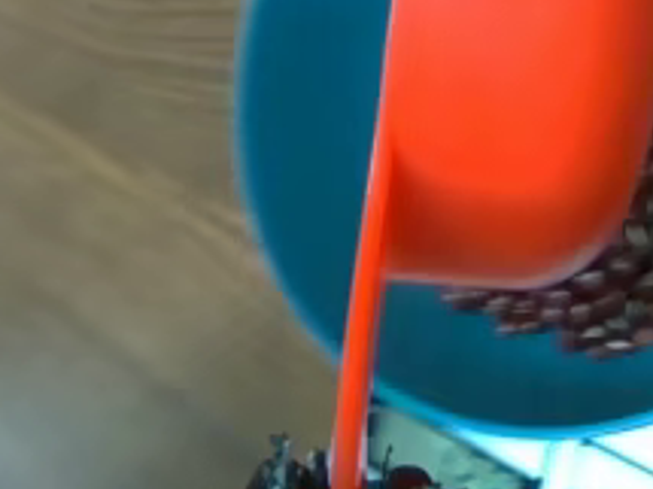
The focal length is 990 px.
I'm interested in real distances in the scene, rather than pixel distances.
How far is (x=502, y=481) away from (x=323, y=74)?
124 millimetres

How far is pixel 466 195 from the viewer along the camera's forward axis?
10.7 centimetres

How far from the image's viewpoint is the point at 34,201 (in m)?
0.488

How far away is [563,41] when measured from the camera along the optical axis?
0.102 m

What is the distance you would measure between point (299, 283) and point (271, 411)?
14.3 cm

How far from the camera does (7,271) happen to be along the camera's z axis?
1.618 ft

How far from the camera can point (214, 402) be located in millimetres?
386

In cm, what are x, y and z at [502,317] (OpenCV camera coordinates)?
(4.4, 1.8, 24.7)

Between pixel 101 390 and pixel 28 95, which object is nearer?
pixel 101 390

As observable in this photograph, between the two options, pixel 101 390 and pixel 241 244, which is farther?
pixel 101 390

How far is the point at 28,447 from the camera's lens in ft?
1.506

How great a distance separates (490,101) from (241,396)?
287 mm

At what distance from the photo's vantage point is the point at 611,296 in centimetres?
23.1

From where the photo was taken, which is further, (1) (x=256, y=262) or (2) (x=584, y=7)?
(1) (x=256, y=262)

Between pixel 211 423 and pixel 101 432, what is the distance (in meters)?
0.066

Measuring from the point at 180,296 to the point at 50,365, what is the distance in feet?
0.291

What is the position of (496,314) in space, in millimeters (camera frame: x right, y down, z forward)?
(43, 17, 248)

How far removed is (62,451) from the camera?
0.442 metres

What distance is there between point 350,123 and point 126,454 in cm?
20.6

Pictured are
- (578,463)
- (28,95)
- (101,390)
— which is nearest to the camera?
(578,463)

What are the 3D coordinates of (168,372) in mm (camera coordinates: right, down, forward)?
(-63, 50, 406)

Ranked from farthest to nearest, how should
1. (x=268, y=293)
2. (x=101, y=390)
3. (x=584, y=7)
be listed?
(x=101, y=390) → (x=268, y=293) → (x=584, y=7)

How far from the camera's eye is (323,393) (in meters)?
0.352
